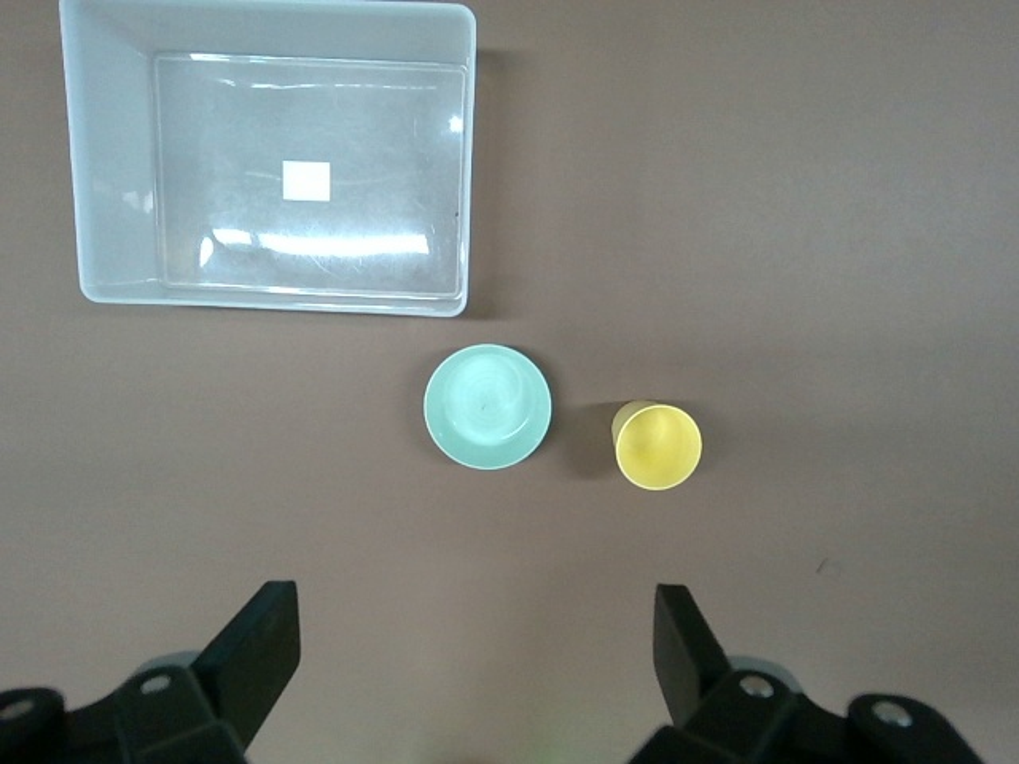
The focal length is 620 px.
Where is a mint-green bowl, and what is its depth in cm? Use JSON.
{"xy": [486, 393], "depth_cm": 62.3}
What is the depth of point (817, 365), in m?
0.621
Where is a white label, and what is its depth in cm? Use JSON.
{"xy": [306, 179], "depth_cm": 58.6}
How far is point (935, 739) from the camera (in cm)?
9.1
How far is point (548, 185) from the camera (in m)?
0.589
